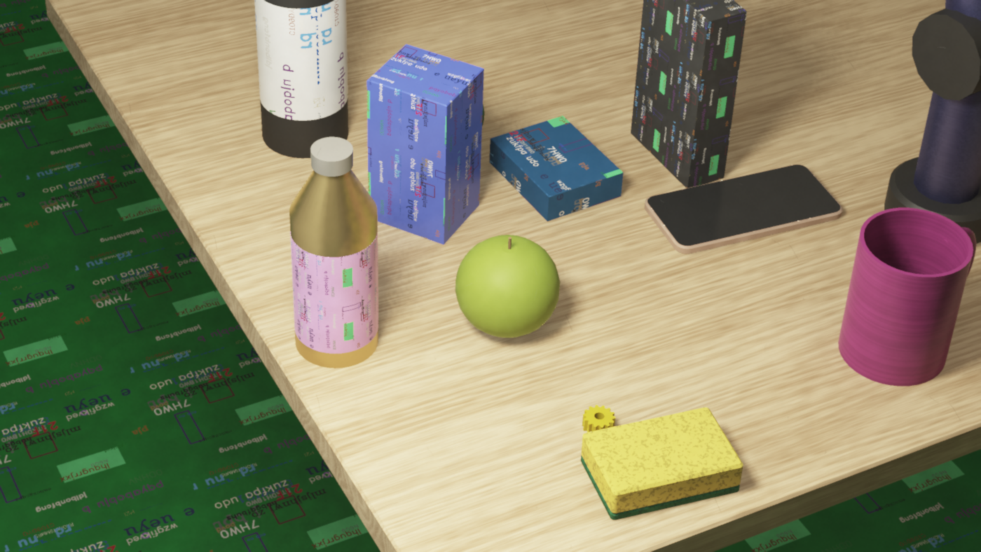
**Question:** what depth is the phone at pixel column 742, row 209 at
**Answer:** Roughly 1.6 m.

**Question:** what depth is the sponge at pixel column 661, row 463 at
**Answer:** Roughly 1.3 m.

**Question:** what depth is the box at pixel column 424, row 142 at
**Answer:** Roughly 1.5 m.

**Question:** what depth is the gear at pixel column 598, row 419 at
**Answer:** Roughly 1.4 m.

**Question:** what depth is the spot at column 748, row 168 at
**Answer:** Roughly 1.6 m.

